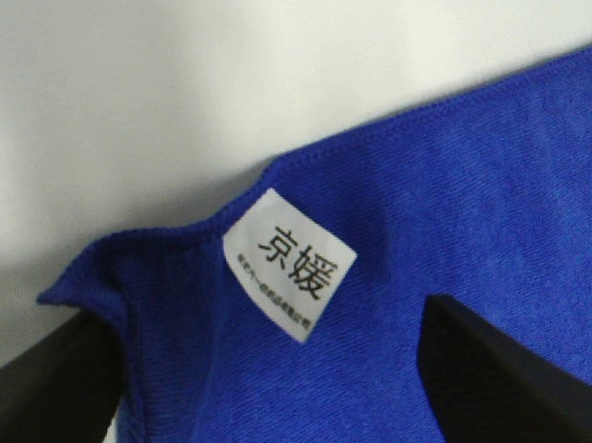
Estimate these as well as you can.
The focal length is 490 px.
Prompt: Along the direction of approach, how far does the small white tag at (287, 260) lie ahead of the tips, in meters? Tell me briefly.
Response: Roughly 0.015 m.

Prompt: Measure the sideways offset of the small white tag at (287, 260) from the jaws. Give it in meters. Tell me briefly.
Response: 0.005 m right or so.

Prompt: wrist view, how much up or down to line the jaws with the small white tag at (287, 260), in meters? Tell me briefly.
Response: Estimate: 0.012 m up.

